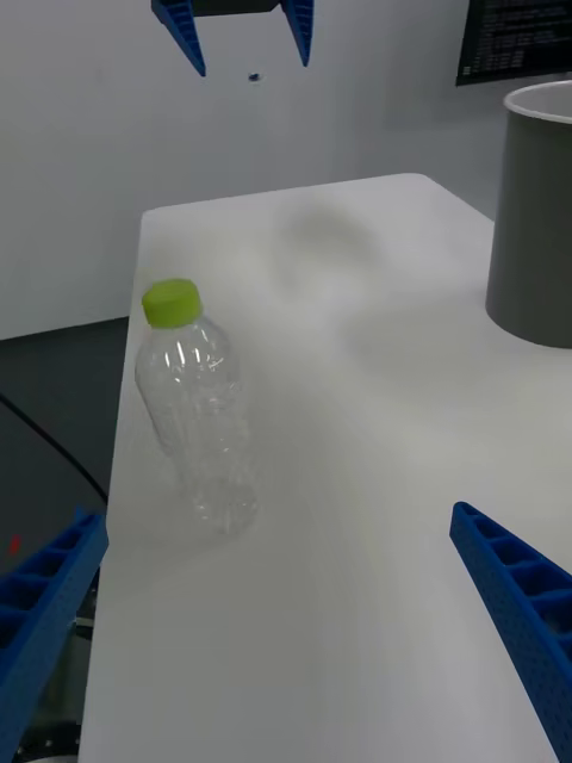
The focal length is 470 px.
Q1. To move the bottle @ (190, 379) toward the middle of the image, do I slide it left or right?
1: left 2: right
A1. 2: right

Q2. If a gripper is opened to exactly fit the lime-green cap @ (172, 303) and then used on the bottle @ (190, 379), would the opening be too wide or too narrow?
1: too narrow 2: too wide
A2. 1: too narrow

